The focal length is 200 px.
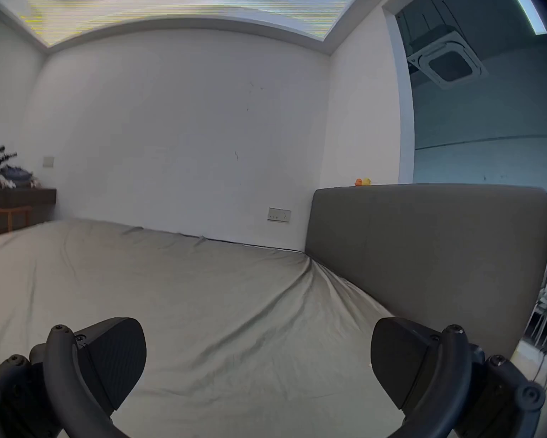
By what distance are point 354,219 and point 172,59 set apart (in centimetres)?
184.6

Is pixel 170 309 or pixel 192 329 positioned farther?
pixel 170 309

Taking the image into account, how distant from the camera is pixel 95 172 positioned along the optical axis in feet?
3.824

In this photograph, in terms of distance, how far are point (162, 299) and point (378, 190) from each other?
0.954 metres

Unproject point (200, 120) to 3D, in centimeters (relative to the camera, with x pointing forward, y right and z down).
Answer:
(134.4, -54.0, -74.8)

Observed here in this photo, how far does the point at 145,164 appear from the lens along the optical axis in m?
1.279

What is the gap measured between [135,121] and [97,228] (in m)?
0.855

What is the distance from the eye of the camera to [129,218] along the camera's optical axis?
1284mm

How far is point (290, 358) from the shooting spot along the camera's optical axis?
15.27 inches

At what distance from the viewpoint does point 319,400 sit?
270 mm

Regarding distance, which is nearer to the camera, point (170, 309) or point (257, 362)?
point (257, 362)

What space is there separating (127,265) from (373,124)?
4.643ft

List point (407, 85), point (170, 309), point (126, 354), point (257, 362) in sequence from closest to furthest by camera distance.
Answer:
point (126, 354), point (257, 362), point (170, 309), point (407, 85)

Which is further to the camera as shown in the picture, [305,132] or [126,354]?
[305,132]

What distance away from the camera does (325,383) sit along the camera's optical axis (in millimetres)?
317

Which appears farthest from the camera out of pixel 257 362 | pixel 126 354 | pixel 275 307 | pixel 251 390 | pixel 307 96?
pixel 307 96

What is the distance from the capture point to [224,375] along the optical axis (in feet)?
0.995

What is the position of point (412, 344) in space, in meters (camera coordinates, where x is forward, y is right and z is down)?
(0.056, 0.054, 0.047)

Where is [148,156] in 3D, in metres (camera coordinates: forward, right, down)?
(1.276, -0.924, -0.475)

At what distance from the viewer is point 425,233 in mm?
573

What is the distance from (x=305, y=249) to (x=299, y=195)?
428 mm

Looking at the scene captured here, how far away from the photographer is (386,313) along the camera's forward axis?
2.121 feet

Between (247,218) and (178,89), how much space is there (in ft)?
3.878
